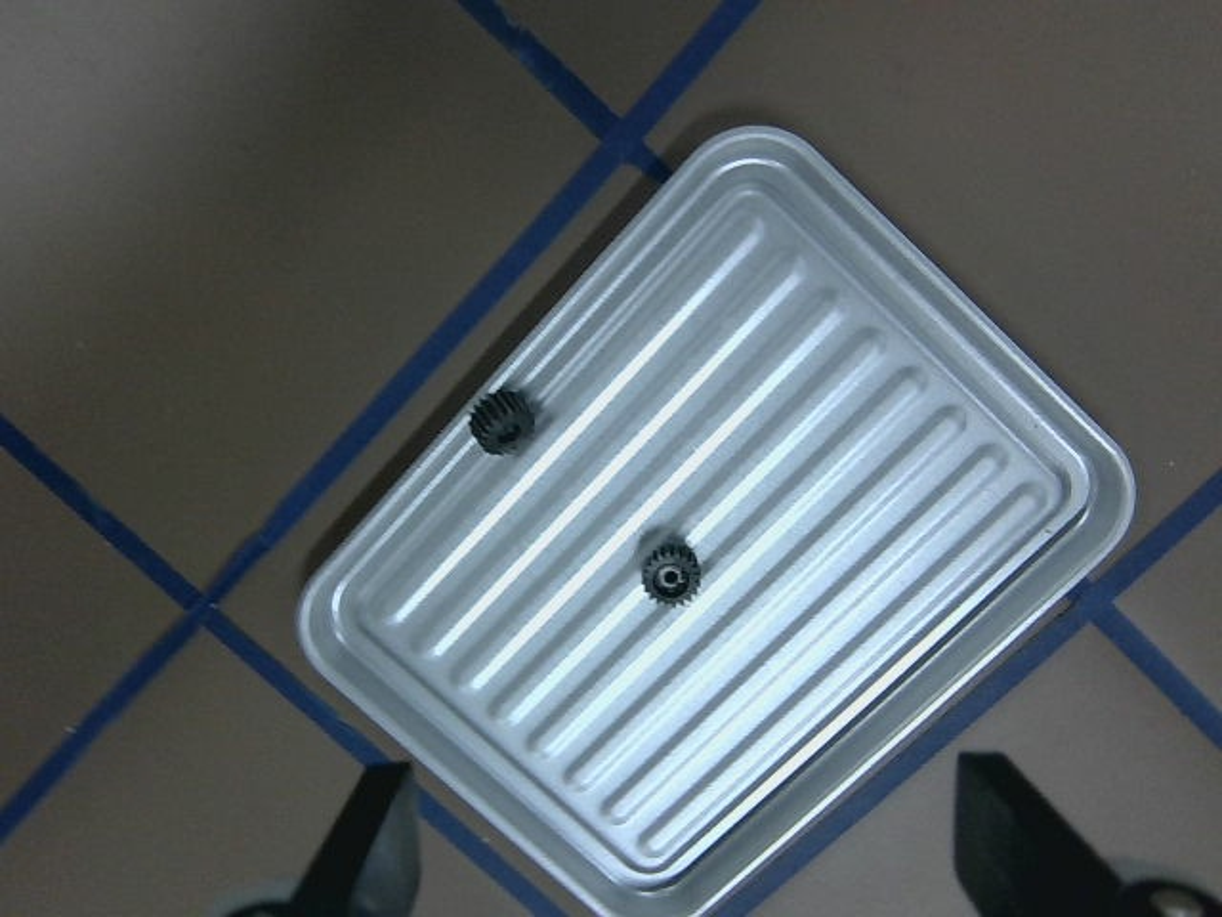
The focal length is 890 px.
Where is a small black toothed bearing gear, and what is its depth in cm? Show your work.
Location: (503, 419)
Edge pixels: (479, 445), (523, 400)
Size in pixels = √((523 − 479)² + (445 − 400)²) = 63 px
Physical size ≈ 2.2 cm
Distance from the camera = focal length × physical size / size in pixels = 890 × 2.2 / 63 = 31.1 cm
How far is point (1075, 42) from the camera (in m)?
0.28
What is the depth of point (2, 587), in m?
0.33
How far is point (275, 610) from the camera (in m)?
0.33
